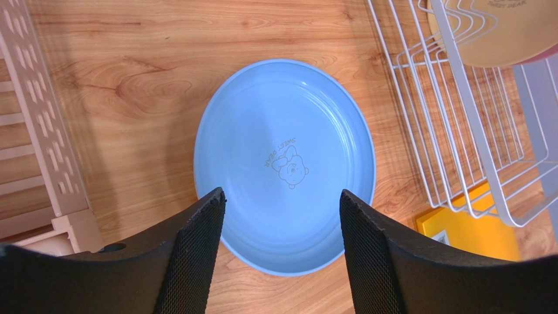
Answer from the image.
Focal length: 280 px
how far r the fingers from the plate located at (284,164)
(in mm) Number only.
142
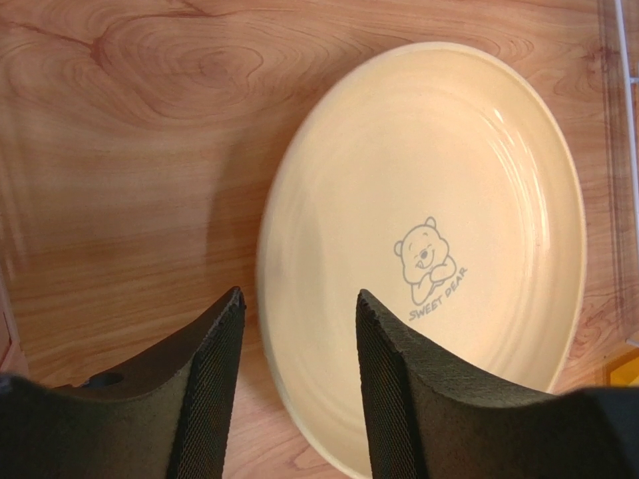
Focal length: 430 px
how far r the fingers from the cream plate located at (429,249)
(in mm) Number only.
97
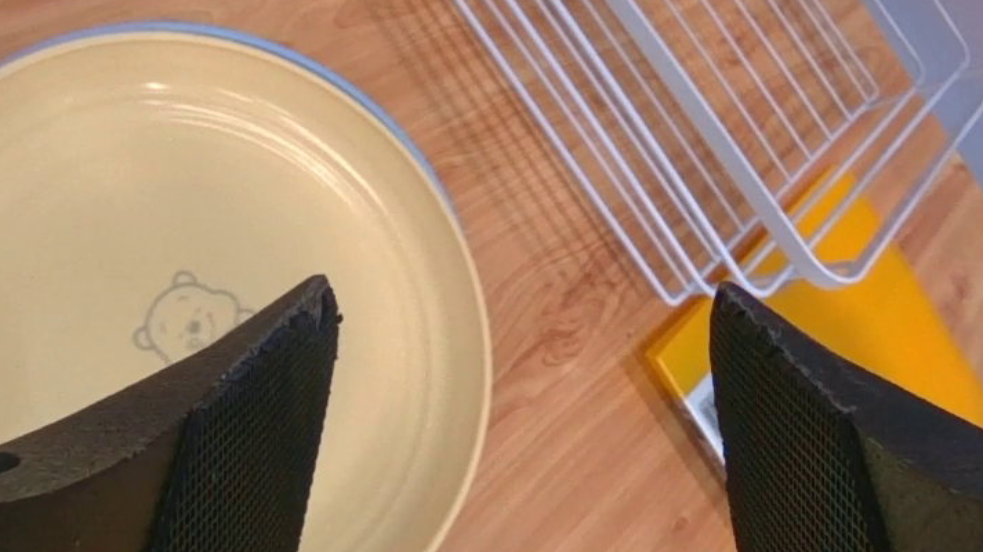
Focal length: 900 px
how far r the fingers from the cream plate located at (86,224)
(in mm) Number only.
215
